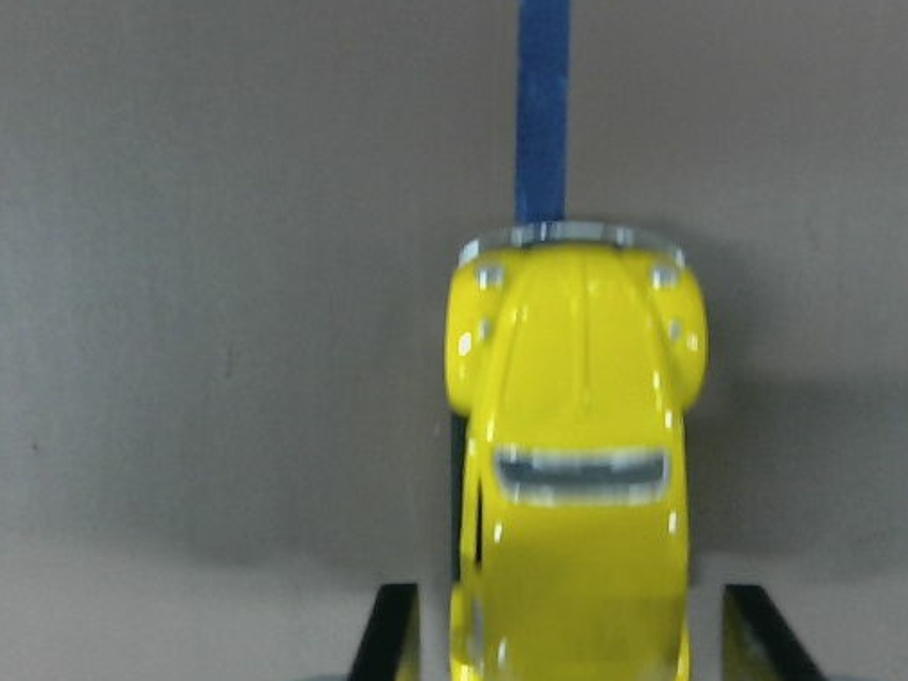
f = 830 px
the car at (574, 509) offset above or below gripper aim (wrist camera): Up: 3.0 cm
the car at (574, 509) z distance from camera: 13.7 cm
